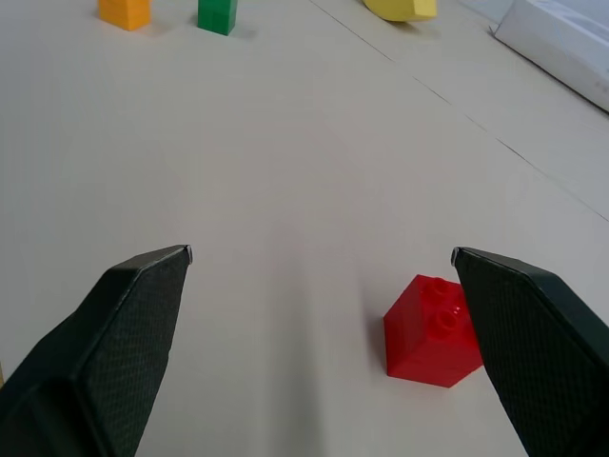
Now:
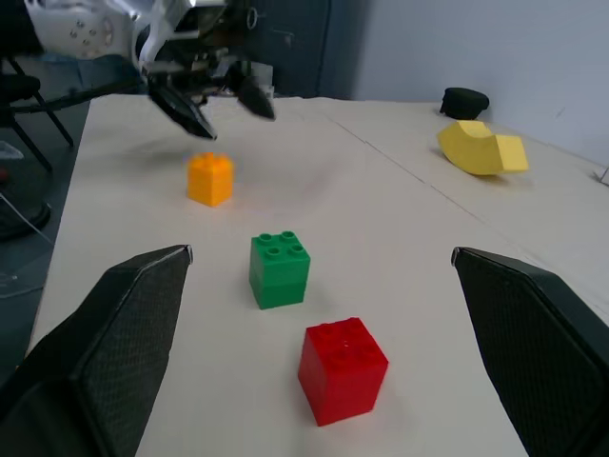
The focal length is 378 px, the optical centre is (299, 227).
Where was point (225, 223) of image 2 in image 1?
[148, 47]
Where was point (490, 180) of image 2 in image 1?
[401, 27]
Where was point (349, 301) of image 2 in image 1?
[281, 116]
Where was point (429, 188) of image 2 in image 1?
[347, 28]
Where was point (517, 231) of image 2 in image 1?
[422, 70]
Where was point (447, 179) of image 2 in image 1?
[363, 22]
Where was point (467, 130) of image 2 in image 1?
out of view
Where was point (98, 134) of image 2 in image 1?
out of view
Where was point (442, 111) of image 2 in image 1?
out of view
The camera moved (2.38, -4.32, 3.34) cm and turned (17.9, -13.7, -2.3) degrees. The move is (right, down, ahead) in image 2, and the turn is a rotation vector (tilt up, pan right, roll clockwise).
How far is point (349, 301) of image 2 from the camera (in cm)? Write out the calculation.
In image 1: (281, 116)
Lens distortion: small
With the camera's turn undone = (281, 116) rotated by (-17.9, 13.7, 2.3) degrees = (374, 238)
Shift in y = 238 - 301 = -63 px
Pixels from centre = 238 - 227 = 11 px
Depth = (focal length * move down - pixels from centre * move ahead) / shift = (378 * (-4.32) - 11 * 3.34) / (-63) = (-1632.96 - 36.74) / (-63) = -1669.7 / (-63) = 26.5 cm
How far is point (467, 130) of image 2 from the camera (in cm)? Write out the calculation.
In image 1: out of view, so can't triangulate
Estimated depth ~ 52.7 cm
